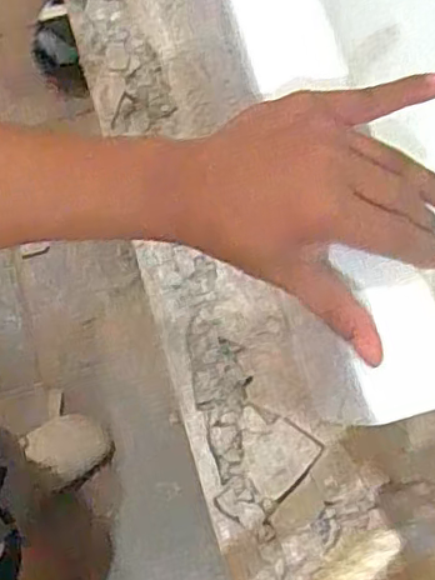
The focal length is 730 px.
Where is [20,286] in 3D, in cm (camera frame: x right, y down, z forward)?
(-36.0, -0.6, 131.6)

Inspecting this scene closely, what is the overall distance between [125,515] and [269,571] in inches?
32.44

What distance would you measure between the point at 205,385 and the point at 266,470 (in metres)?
0.067

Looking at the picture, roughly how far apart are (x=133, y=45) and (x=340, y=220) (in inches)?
11.33

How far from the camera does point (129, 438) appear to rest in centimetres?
126.1

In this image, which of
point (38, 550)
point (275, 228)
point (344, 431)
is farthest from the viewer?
point (38, 550)

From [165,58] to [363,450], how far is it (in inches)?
11.88

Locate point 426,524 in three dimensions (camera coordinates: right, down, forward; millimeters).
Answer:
(134, 151, 474)

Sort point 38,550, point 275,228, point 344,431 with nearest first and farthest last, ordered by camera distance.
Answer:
1. point 275,228
2. point 344,431
3. point 38,550

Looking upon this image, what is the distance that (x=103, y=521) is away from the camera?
1228 millimetres

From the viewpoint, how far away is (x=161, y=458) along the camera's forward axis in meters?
1.258

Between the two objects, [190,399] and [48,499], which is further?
[48,499]

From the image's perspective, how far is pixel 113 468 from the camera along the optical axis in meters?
1.250

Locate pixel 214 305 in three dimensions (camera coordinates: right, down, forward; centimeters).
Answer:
(-0.3, 1.1, 49.0)

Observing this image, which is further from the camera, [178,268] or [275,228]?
[178,268]

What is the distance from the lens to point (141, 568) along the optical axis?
1212 mm

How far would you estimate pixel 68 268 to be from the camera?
1.322 metres

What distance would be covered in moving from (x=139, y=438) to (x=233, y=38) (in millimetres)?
876

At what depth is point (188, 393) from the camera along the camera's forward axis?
481mm

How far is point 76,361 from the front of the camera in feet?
4.250

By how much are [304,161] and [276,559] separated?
0.901ft

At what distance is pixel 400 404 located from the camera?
1.113ft
